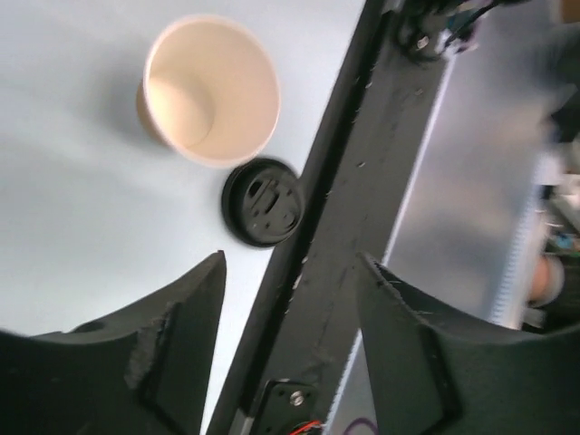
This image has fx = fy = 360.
**Question:** which one closer to camera, the spot at (x=560, y=215) or the spot at (x=308, y=14)?
**Answer:** the spot at (x=308, y=14)

**Question:** quick q: the spot at (x=264, y=305) under 7 in from the cam? True or false?
**Answer:** false

**Question:** what is distance of the spot at (x=297, y=343) to the camera
In inches, please.
**Answer:** 15.3 in

**Question:** Tell me if the spot at (x=134, y=287) is nearer to the camera than 30 in. True or false?
**Answer:** true

